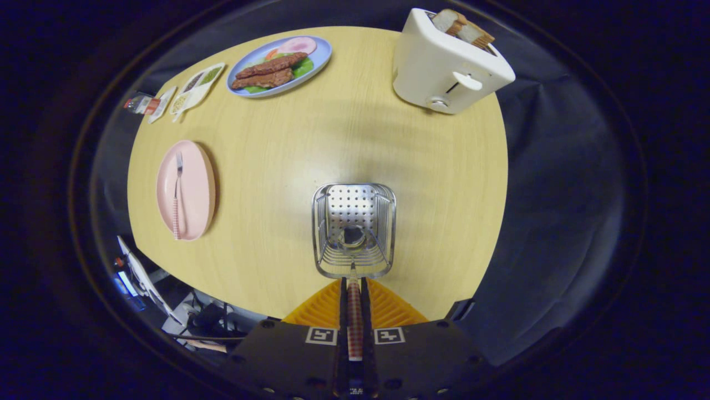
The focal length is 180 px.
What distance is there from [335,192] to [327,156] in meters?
0.063

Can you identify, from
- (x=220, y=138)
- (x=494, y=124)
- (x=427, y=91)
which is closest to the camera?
(x=427, y=91)

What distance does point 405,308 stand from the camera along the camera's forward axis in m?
0.088

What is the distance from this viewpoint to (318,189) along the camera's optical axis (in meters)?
0.255

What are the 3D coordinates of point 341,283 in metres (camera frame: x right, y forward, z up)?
(-0.014, 0.127, -0.070)

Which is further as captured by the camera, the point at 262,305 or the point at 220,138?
the point at 262,305

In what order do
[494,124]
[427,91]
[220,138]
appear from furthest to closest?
[494,124], [220,138], [427,91]

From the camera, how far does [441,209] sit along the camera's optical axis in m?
0.270

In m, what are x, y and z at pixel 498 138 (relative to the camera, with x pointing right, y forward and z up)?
(0.288, 0.258, 0.156)

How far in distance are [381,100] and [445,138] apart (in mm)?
128

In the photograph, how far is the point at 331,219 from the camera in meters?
0.254

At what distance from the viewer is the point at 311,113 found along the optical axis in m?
0.242

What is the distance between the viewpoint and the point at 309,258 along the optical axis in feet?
0.871

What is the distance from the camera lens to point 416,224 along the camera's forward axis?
270 millimetres

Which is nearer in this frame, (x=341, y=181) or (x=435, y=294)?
(x=341, y=181)

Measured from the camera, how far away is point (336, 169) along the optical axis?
0.840ft

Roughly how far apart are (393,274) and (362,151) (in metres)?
0.232

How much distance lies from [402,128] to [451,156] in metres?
0.098

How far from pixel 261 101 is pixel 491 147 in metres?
0.443

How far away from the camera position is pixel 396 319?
0.252ft

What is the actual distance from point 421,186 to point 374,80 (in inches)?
8.96

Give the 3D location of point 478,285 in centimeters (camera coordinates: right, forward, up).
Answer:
(29.1, 31.8, -22.8)

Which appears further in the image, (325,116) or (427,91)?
(325,116)
